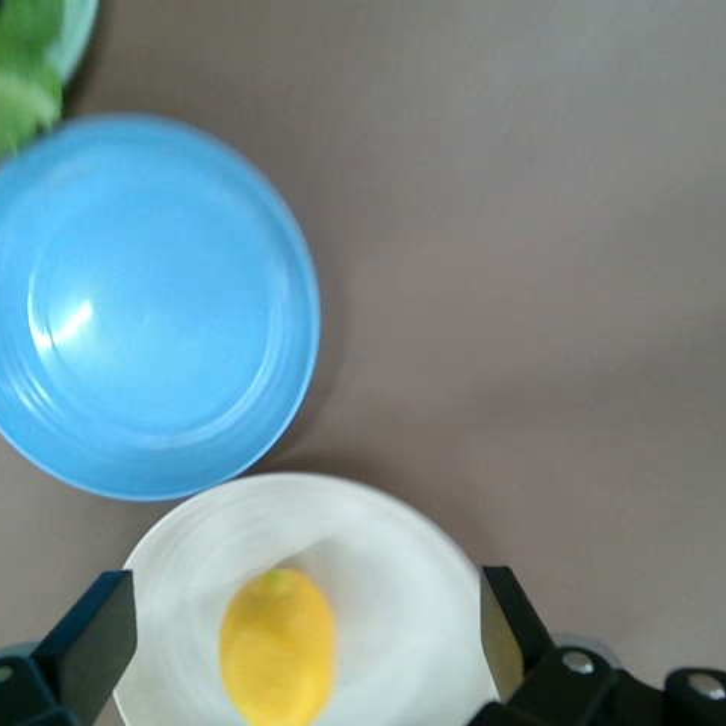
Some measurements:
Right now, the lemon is 150 mm from the gripper tips.
